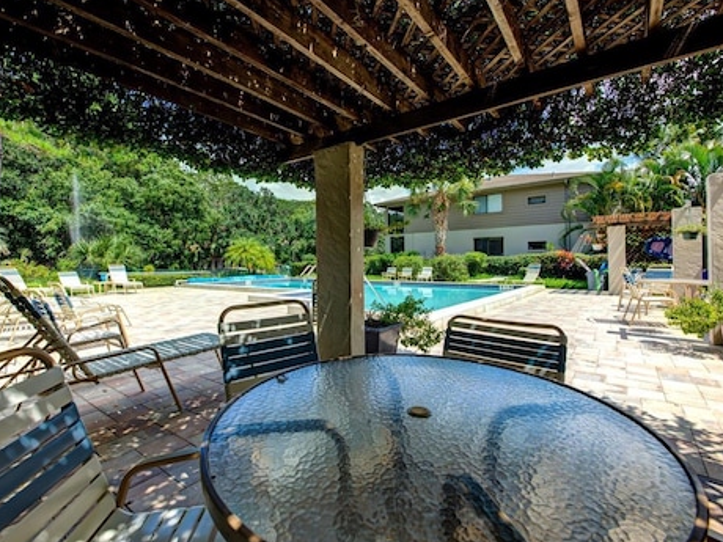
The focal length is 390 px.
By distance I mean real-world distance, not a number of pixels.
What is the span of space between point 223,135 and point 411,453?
3.33 meters

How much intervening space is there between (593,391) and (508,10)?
3.21 meters

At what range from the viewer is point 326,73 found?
2710 mm

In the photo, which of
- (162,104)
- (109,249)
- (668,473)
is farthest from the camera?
(109,249)

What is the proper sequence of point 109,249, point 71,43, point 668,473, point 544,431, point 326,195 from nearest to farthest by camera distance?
point 668,473
point 544,431
point 71,43
point 326,195
point 109,249

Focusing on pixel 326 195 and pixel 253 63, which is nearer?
pixel 253 63

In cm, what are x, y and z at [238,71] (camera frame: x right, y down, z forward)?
(-80, -127, 238)

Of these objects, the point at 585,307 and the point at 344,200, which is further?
the point at 585,307

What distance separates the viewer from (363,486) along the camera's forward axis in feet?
3.30

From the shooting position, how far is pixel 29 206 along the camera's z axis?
1567 centimetres

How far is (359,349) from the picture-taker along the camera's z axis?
3.61 metres

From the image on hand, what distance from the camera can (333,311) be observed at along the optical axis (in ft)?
12.1

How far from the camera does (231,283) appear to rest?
569 inches

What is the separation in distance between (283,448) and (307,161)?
3676 mm

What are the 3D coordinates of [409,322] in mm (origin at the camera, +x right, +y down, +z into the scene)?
(525, 598, 4541)

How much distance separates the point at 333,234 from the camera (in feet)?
11.9

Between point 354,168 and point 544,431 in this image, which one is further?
point 354,168

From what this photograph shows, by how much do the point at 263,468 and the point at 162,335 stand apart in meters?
5.52

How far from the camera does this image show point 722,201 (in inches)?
210

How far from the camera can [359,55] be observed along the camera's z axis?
8.26 ft

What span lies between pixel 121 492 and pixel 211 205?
2130cm

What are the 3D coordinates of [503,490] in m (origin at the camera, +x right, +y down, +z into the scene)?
(0.35, 0.55, 1.01)

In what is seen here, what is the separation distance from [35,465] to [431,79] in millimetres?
2938
